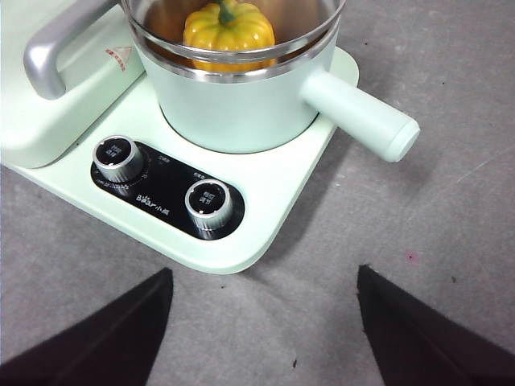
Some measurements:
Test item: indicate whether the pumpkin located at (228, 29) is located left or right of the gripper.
Hmm, left.
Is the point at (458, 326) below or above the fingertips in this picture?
In the picture, the point at (458, 326) is below the fingertips.
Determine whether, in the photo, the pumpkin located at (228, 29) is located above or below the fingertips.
The pumpkin located at (228, 29) appears above the fingertips in the photo.
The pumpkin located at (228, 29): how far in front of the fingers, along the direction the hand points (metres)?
About 0.227 metres.
